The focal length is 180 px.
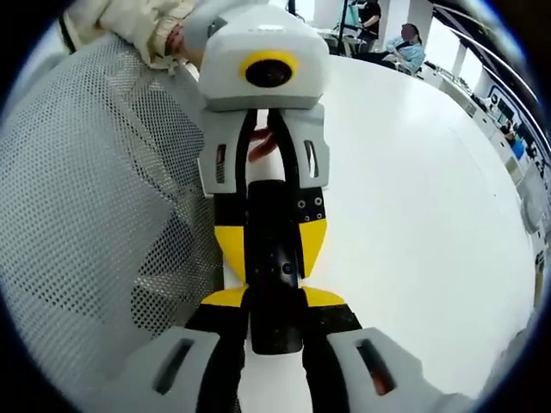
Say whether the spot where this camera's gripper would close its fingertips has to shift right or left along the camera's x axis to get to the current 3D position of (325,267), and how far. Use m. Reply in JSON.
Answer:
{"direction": "right", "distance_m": 0.033}

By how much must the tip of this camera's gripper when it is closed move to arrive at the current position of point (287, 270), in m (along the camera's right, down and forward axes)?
(-0.001, -0.006, 0.005)

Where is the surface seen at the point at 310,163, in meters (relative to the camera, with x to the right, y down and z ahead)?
(0.026, -0.030, 0.123)

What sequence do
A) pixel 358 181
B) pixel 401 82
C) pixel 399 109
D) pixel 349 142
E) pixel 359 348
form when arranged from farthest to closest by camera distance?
pixel 401 82 > pixel 399 109 > pixel 349 142 > pixel 358 181 > pixel 359 348

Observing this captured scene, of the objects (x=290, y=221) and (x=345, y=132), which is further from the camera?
(x=345, y=132)

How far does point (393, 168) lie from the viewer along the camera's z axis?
0.657 feet

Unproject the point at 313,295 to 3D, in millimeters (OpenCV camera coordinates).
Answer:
(22, 51, 92)

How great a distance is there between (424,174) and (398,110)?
19.4cm

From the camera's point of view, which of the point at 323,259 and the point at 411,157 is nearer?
the point at 323,259

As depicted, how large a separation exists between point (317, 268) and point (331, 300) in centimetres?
6.0

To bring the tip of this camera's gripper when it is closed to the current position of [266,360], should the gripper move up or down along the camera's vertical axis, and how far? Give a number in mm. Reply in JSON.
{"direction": "down", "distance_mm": 70}

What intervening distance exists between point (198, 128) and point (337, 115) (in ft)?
0.702

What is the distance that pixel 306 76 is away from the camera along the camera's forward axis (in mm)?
72

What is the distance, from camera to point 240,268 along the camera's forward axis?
132mm

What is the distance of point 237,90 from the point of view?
8.2cm

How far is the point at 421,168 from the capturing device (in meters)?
0.202

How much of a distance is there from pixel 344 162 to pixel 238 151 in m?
0.142

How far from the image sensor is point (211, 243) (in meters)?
0.167

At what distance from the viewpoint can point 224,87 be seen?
0.078 m

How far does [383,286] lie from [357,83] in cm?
46.0

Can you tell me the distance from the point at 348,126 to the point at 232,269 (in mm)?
253

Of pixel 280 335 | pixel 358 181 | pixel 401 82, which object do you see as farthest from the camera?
pixel 401 82

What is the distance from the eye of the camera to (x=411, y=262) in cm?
14.0

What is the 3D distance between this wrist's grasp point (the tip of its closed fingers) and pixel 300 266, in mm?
16

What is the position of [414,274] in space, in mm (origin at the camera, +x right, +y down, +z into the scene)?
(143, 70, 133)

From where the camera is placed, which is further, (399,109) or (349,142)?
(399,109)

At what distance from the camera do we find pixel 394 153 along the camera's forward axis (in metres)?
0.214
